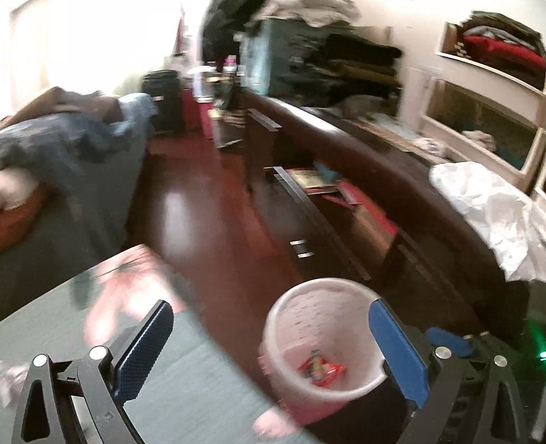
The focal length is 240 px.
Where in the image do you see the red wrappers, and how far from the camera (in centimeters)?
(322, 369), 48.1 centimeters

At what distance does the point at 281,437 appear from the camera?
0.156 m

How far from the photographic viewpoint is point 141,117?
1349mm

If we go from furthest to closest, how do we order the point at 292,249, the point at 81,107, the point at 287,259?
1. the point at 287,259
2. the point at 292,249
3. the point at 81,107

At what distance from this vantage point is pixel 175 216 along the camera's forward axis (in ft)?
4.205

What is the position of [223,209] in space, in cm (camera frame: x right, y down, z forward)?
(-28.4, -7.3, 136.4)

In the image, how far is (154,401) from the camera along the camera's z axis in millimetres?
170

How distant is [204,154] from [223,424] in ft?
6.725

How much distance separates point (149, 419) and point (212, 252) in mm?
959

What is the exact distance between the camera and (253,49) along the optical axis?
2.733 feet

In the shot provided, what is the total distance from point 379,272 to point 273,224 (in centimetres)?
70.0

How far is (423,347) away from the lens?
0.215ft

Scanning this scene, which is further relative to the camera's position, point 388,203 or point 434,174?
point 388,203

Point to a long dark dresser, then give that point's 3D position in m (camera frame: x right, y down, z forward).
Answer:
(371, 167), at (0.190, -0.106, 0.428)

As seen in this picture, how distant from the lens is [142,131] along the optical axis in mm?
1395

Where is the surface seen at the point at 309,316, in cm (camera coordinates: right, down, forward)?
(7.7, 20.1, 48.0)

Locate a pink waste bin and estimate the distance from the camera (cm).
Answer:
(293,316), 45.1 cm

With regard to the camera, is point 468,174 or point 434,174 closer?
point 468,174

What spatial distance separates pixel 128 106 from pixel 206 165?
2.633 ft

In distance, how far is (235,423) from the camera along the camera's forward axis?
16.5cm
